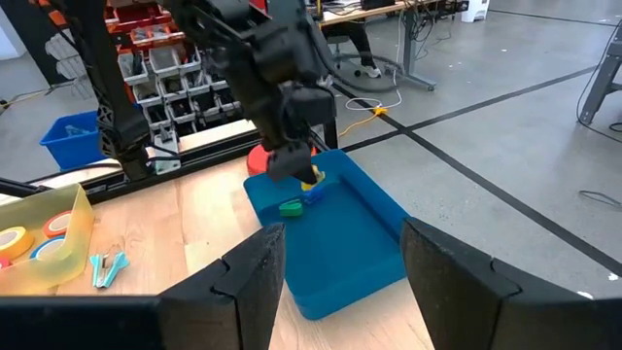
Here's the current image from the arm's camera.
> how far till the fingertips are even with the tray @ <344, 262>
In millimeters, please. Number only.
286
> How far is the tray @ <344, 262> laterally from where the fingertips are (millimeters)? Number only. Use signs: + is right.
+36
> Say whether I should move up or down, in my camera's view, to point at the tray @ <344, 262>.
down
